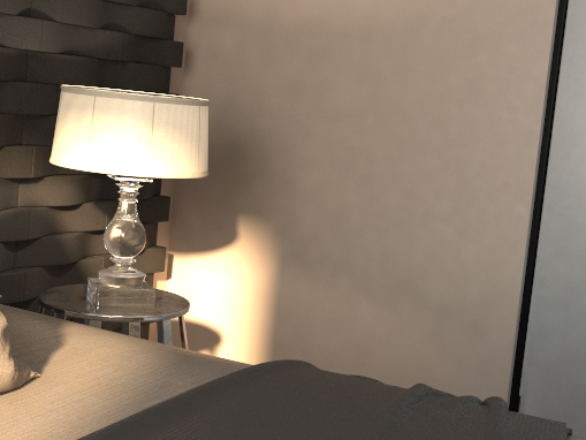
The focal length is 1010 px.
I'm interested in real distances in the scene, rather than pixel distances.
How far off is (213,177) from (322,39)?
28.3 inches

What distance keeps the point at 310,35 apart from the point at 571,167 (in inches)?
43.7

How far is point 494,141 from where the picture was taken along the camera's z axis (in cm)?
354

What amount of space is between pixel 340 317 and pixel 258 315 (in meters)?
0.36

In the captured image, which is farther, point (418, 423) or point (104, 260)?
point (104, 260)

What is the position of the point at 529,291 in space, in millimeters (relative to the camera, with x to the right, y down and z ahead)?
(842, 257, 3565)

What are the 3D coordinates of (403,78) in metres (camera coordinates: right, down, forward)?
(0.41, -0.52, 3.68)

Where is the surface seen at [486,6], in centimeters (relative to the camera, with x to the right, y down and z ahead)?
(68, -75, 352)

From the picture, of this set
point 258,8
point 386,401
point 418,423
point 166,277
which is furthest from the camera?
point 166,277

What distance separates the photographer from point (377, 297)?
3.80 metres

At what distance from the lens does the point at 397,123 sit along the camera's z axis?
3707 mm

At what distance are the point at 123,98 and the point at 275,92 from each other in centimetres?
117

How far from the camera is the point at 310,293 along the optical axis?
3925mm

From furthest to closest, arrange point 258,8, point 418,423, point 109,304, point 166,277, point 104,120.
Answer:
1. point 166,277
2. point 258,8
3. point 109,304
4. point 104,120
5. point 418,423

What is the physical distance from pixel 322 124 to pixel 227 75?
0.46m

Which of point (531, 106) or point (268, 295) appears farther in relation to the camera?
point (268, 295)

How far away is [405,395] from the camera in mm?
1832

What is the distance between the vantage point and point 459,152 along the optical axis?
11.8 feet

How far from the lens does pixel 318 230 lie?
3892mm

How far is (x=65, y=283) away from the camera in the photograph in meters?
3.55

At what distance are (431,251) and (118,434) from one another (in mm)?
2319

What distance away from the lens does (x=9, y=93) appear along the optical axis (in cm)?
316

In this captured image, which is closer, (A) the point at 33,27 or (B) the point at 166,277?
(A) the point at 33,27
